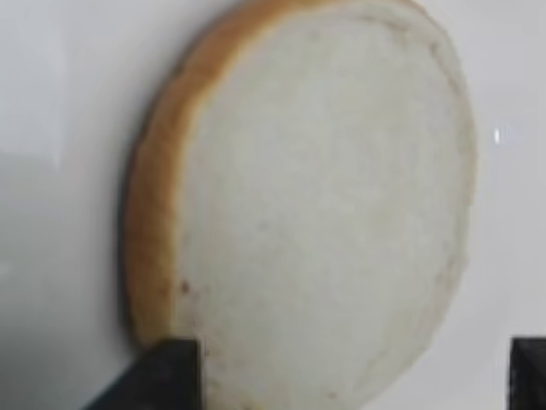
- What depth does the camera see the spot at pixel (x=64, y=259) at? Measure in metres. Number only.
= 0.142
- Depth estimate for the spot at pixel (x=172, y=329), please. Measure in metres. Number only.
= 0.144
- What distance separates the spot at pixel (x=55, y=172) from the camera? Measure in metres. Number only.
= 0.138
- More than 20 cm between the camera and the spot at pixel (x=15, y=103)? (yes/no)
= no
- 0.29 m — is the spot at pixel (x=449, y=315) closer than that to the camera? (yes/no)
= yes
